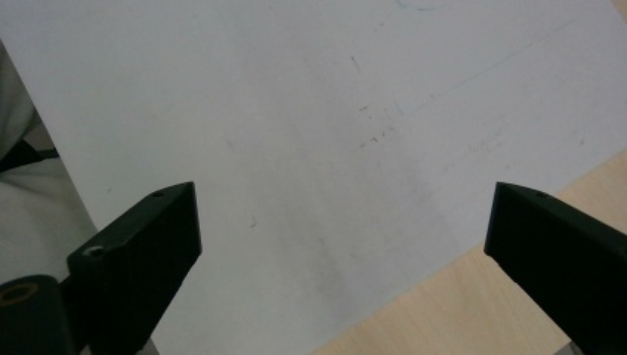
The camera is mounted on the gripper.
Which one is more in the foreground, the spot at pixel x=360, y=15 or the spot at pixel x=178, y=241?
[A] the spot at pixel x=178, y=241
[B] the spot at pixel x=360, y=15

[A] the spot at pixel x=178, y=241

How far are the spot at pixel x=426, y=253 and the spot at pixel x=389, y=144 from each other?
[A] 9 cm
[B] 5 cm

[A] 9 cm

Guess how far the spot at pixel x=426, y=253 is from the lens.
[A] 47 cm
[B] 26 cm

[B] 26 cm

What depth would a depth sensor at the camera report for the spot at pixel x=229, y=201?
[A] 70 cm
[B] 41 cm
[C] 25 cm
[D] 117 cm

[C] 25 cm

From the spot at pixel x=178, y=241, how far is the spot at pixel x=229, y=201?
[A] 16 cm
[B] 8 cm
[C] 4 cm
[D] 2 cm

[A] 16 cm

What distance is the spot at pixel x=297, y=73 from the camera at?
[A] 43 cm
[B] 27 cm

[B] 27 cm

